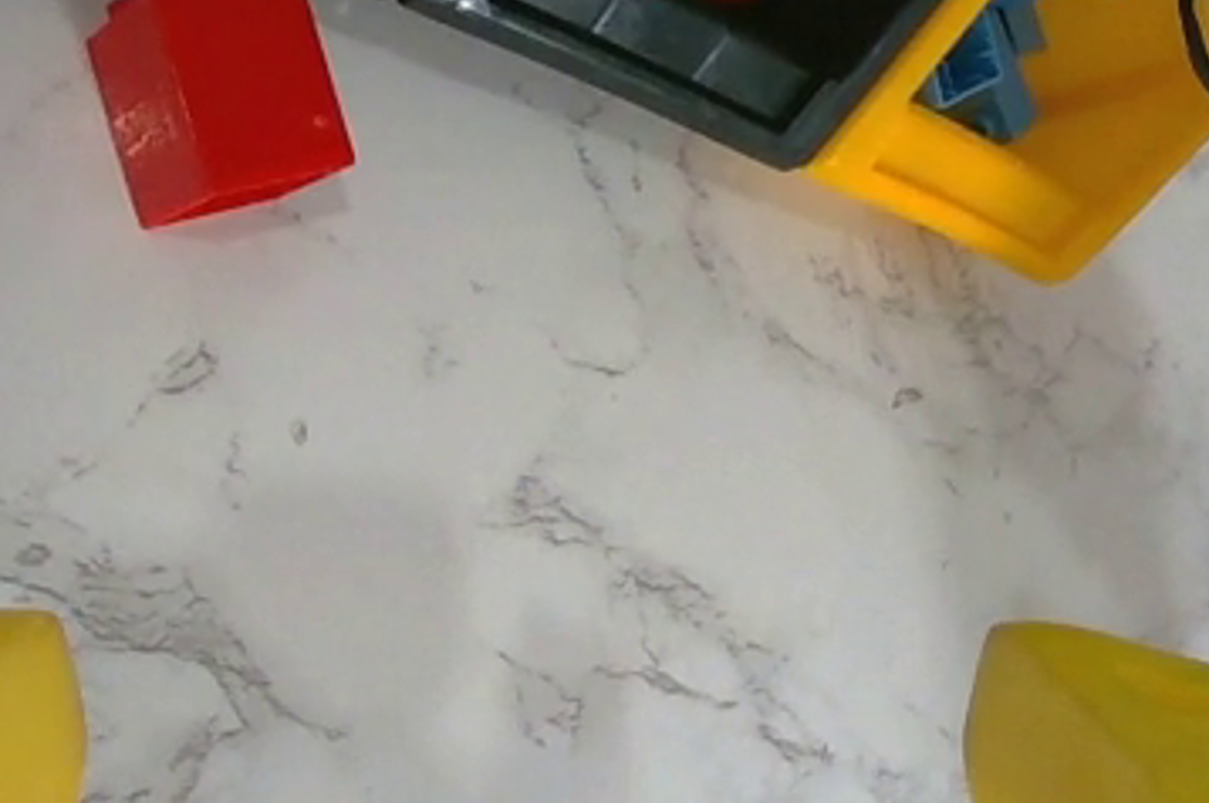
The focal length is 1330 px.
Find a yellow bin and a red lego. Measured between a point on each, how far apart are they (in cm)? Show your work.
Yellow bin: pixel (1038, 204), depth: about 37.8 cm
Red lego: pixel (214, 75), depth: about 23.4 cm
Gap in the image plane: about 20.4 cm
Depth gap = 37.8 - 23.4 = 14.4 cm
Total distance = sqrt(gap in the image plane^2 + depth gap^2) = sqrt(20.4^2 + 14.4^2) = 25.0 cm
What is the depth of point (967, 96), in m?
0.35
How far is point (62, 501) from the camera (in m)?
0.24
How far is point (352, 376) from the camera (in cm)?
27.8
